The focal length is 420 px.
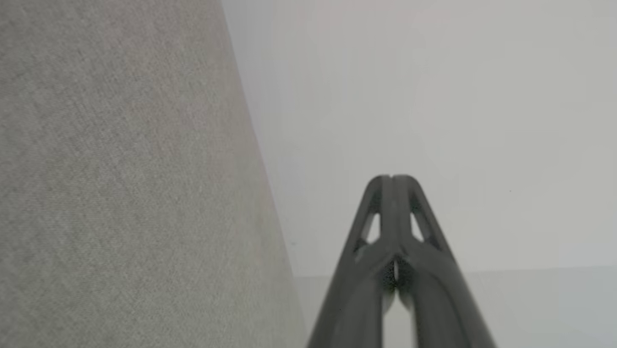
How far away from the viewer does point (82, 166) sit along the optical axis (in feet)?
0.694

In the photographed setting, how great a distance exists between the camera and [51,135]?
194mm

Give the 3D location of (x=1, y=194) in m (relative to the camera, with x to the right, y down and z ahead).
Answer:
(-0.112, 0.007, 0.175)

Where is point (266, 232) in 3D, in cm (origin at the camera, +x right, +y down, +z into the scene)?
(-4.6, 6.5, 50.0)

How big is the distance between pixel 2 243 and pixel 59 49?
8.3cm

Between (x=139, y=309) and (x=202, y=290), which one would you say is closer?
(x=139, y=309)

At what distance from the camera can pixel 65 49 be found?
199 mm

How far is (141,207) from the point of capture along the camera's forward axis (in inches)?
10.03

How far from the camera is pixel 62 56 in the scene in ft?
0.652

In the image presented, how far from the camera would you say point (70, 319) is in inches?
8.26

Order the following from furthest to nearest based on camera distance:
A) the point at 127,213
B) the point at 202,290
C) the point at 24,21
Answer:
the point at 202,290 → the point at 127,213 → the point at 24,21

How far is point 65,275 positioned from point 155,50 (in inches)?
5.28

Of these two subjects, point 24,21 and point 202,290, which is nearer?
point 24,21

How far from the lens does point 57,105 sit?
0.197 m

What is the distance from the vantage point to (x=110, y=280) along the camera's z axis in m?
0.232

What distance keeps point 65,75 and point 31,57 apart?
0.060 ft

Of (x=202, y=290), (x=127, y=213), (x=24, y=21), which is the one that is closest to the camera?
(x=24, y=21)

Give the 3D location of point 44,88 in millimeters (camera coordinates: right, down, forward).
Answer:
(-109, -36, 190)

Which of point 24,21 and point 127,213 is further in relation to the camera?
point 127,213

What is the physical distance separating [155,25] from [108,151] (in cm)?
8.9

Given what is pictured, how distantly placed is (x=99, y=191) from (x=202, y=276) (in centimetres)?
12.6

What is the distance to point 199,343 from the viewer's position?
1.064ft

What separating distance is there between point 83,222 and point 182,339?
126 mm
